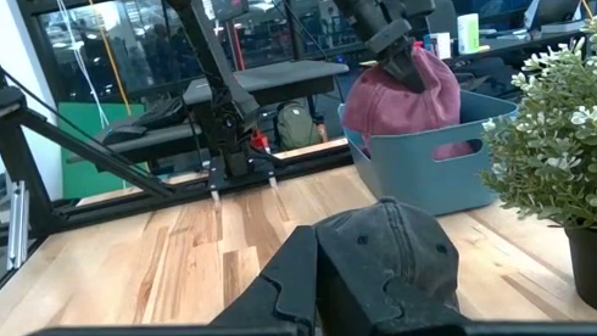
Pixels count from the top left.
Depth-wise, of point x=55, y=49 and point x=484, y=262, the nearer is point x=484, y=262.
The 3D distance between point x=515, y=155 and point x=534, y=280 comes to 148 mm.
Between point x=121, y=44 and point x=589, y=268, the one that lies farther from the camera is point x=121, y=44.
